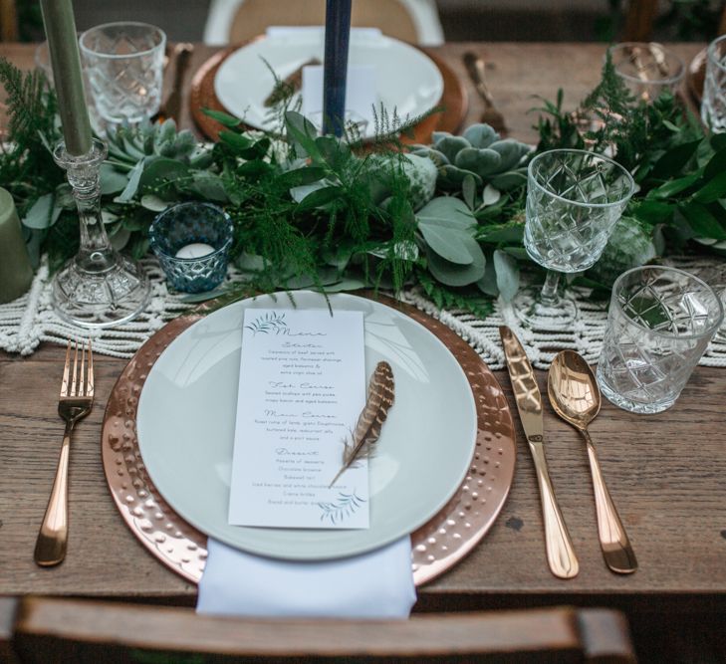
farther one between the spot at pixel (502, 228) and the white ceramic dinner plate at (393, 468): The spot at pixel (502, 228).
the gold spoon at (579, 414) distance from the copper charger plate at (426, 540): 18.7 centimeters.
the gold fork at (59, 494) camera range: 84.7 centimeters.
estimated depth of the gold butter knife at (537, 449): 89.1 centimeters.
